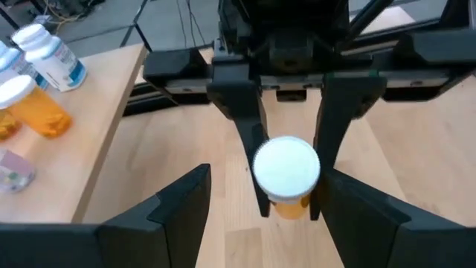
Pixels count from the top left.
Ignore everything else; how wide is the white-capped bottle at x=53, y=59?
I'd put it at 2.0 inches.
